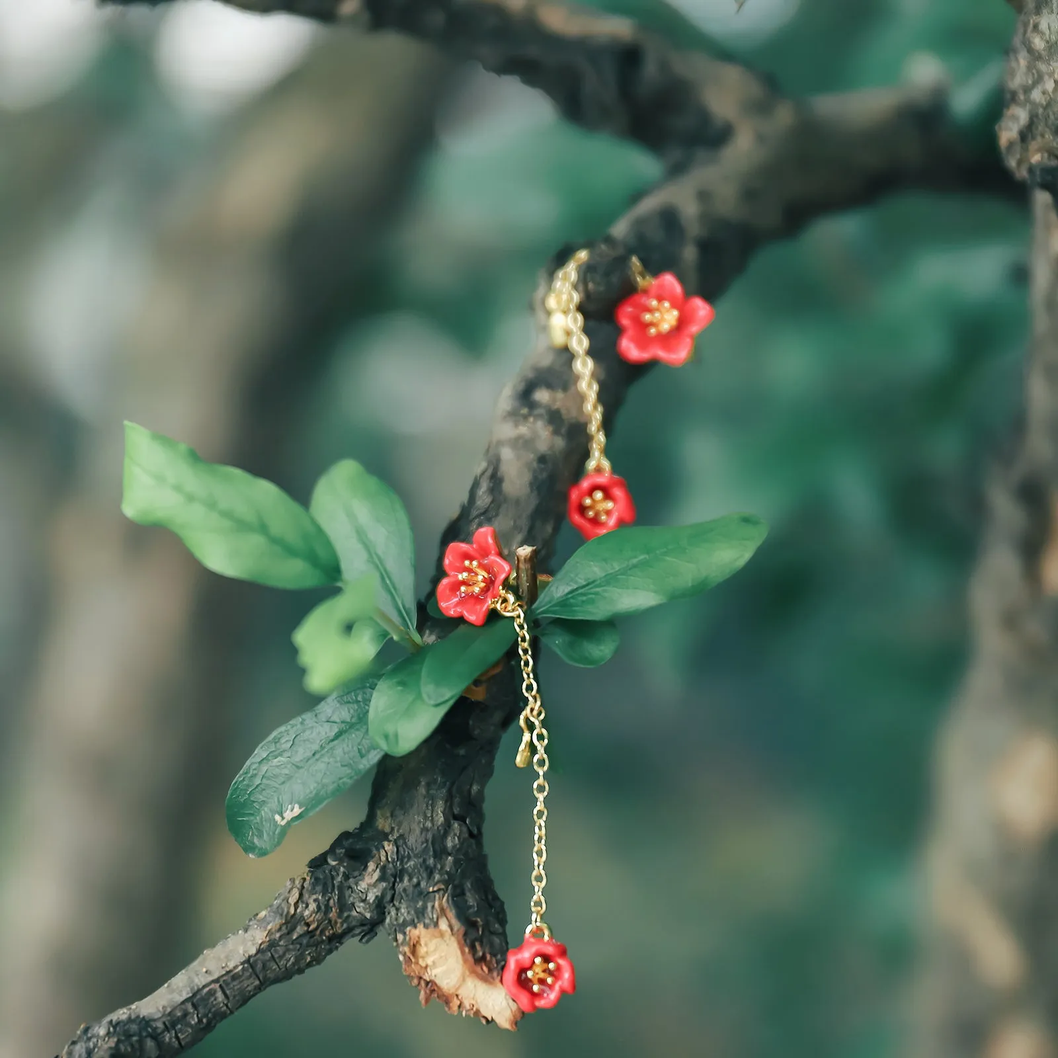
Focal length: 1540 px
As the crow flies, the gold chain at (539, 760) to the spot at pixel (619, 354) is 5.4 centimetres.
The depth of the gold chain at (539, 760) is 16.2 centimetres.
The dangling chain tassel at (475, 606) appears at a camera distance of 15.9 centimetres.
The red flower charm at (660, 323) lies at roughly 18.4 centimetres from the camera.
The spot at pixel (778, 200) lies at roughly 21.1 centimetres from the camera.
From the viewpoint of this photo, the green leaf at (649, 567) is 15.8 centimetres away.
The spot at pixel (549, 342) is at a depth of 18.5 centimetres.
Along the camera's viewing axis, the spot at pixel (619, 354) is 18.8 centimetres out.
